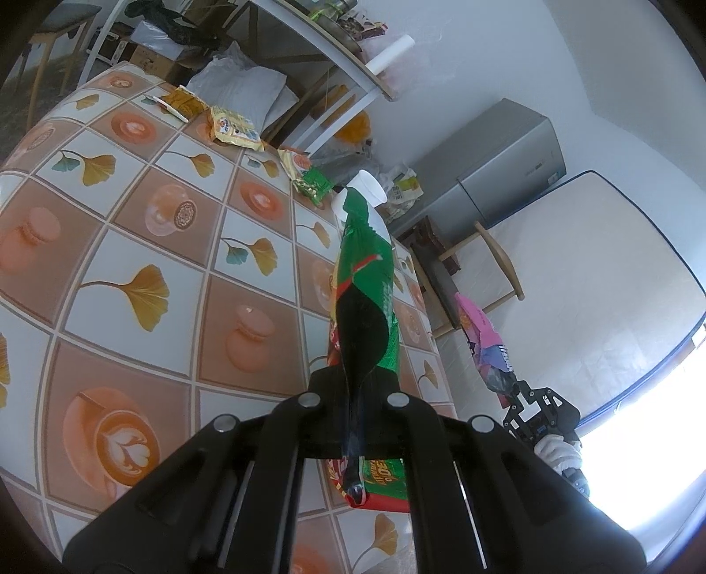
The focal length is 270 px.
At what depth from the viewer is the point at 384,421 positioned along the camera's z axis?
0.246 ft

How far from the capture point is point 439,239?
1.487 meters

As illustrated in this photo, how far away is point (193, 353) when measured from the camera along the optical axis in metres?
0.157

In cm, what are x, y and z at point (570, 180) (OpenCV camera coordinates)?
(166.5, -77.7, 149.9)

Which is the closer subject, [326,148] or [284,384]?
[284,384]

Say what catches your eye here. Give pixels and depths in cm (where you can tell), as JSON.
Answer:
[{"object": "white cup", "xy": [366, 188]}, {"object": "green snack wrapper", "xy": [364, 283]}, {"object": "small green packet", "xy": [313, 181], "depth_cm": 40.1}, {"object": "patterned table", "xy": [133, 247], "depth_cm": 15.2}]

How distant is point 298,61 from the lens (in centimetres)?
124.3

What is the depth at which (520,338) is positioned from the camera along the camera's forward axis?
130.1 cm

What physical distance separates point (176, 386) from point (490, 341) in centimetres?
33.8

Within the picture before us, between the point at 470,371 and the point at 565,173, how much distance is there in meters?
1.781

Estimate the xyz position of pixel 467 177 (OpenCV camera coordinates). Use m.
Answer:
(0.773, -0.719, 1.670)

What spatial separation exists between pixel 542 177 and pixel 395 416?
2.303m

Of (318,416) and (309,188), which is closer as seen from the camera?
(318,416)

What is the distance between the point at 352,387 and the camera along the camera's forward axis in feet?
0.286

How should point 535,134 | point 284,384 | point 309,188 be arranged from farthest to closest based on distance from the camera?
point 535,134 > point 309,188 > point 284,384

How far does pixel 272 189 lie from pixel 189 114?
0.174 metres

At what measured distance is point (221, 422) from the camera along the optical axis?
65 mm

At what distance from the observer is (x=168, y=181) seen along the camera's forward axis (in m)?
0.210
